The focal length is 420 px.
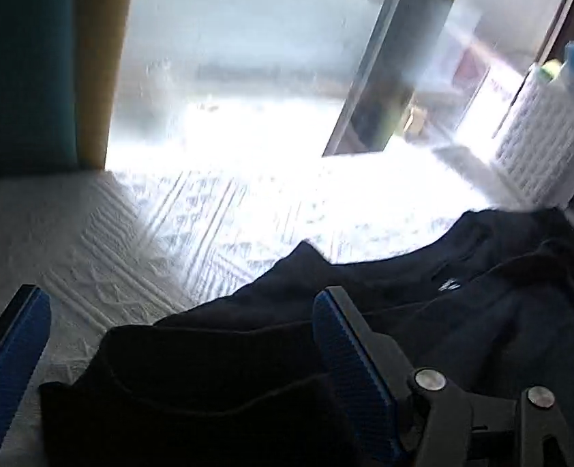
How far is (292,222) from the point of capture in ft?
0.945

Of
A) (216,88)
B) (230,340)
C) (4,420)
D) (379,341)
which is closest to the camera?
(4,420)

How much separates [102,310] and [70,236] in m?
0.052

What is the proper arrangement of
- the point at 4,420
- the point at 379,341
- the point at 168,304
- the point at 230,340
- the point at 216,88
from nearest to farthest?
1. the point at 4,420
2. the point at 379,341
3. the point at 230,340
4. the point at 168,304
5. the point at 216,88

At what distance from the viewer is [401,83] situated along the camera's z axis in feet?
1.471

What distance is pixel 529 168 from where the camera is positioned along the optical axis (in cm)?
38.3

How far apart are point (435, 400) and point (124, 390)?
0.390ft

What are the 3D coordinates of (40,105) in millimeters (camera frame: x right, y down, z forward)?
(-132, -69, 193)

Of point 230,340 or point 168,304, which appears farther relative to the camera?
point 168,304

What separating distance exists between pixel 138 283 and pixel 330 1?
30.4 cm

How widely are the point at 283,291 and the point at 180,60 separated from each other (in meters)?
0.222

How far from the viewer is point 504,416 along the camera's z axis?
0.075 m

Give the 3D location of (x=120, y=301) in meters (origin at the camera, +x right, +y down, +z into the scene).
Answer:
(-0.084, 0.036, 0.202)

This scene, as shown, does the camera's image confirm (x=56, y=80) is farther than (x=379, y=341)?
Yes

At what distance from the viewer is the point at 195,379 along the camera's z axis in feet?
0.518

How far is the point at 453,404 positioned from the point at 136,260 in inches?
7.49

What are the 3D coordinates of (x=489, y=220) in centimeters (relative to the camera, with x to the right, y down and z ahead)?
(17.0, -0.6, 32.1)

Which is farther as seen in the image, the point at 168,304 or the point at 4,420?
the point at 168,304

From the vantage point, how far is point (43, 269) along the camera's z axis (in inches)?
7.61

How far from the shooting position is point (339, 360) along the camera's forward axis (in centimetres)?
10.1

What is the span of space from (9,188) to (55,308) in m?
0.091

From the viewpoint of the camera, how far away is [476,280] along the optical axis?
26.1cm

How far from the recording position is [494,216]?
32.9 cm
